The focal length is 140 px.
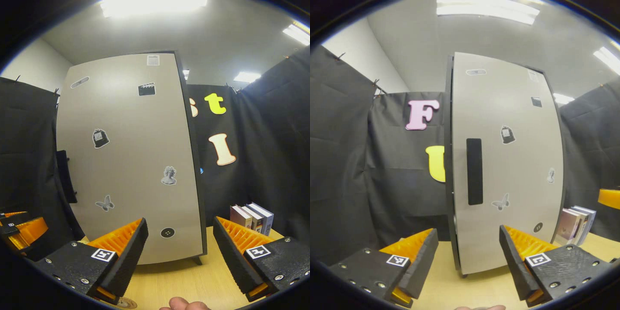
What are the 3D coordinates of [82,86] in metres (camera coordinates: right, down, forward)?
(-0.215, -0.215, 0.303)

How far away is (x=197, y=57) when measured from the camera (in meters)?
1.994

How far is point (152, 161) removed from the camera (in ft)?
1.077

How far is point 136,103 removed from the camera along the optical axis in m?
0.329

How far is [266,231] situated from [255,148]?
2.708 feet

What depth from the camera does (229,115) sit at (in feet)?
3.693

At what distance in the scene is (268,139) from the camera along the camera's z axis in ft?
2.586

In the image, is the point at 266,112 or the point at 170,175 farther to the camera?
the point at 266,112

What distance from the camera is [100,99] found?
31.4cm

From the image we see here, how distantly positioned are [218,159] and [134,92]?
0.896 metres

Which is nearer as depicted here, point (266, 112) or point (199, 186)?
point (199, 186)

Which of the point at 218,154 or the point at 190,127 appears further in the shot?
the point at 218,154

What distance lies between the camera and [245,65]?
1867 mm

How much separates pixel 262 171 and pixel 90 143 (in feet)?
3.655

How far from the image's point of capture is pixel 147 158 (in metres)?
0.328

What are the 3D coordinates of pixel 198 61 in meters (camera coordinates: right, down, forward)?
(0.781, -2.222, 2.128)

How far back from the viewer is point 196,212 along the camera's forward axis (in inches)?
13.11

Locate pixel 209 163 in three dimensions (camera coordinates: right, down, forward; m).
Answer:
(0.415, 0.073, 0.991)

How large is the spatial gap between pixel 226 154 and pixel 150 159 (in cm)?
89.7

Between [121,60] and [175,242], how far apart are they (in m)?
0.637

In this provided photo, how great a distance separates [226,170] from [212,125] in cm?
46.0
